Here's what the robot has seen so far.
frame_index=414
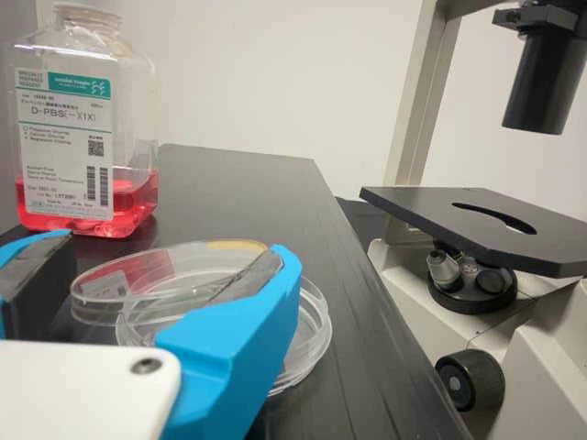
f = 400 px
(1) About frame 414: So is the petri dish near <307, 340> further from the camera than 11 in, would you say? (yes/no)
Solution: no
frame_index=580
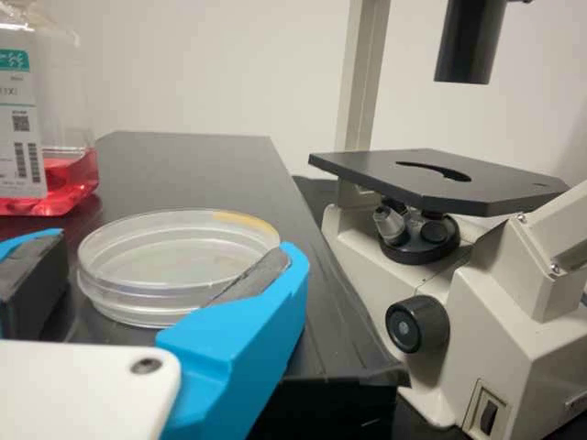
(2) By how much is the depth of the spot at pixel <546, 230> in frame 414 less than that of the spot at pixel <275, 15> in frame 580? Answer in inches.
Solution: 24.7 in
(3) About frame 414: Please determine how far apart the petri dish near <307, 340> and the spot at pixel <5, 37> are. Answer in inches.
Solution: about 11.8 in
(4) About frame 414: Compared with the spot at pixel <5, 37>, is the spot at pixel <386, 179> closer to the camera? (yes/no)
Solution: no
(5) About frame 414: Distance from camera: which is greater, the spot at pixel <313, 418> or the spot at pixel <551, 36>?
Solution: the spot at pixel <551, 36>
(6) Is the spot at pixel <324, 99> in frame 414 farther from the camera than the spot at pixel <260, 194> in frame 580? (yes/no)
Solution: yes
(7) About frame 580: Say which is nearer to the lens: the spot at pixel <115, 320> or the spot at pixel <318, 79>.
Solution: the spot at pixel <115, 320>
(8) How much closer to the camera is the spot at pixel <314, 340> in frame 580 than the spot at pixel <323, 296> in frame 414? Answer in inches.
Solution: 2.9 in
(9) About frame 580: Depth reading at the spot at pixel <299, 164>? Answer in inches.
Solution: about 43.9 in
